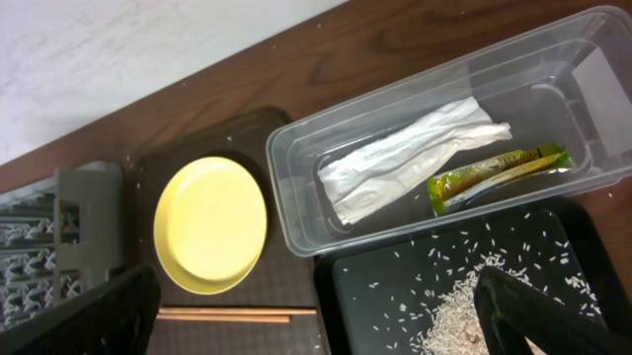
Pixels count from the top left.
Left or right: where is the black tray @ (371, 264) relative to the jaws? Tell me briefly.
The black tray @ (371, 264) is positioned to the gripper's right.

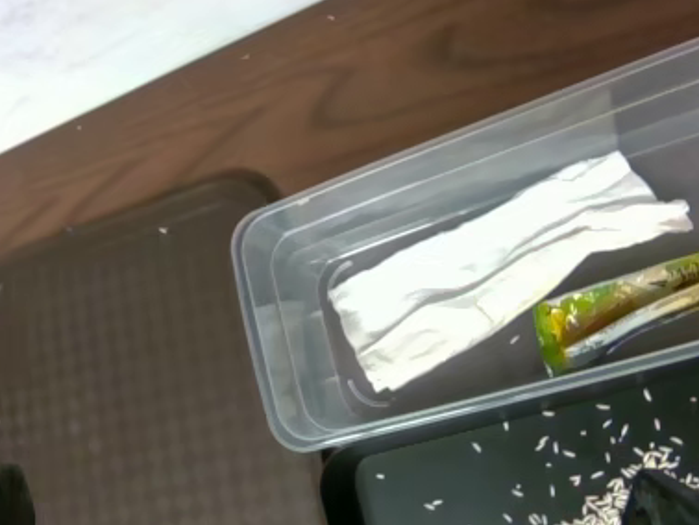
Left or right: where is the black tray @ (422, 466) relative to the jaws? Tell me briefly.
The black tray @ (422, 466) is positioned to the gripper's right.

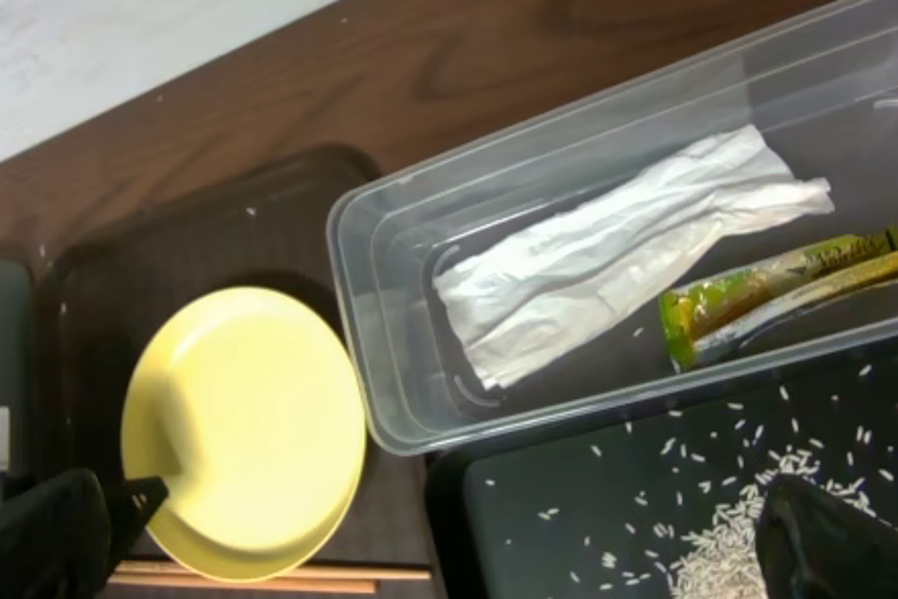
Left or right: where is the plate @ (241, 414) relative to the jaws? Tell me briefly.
The plate @ (241, 414) is positioned to the gripper's left.

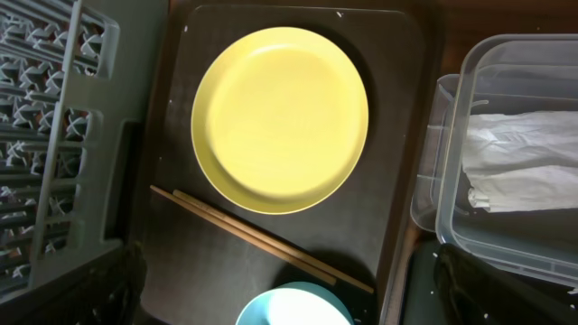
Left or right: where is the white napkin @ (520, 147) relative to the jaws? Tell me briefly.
The white napkin @ (520, 147) is positioned to the gripper's right.

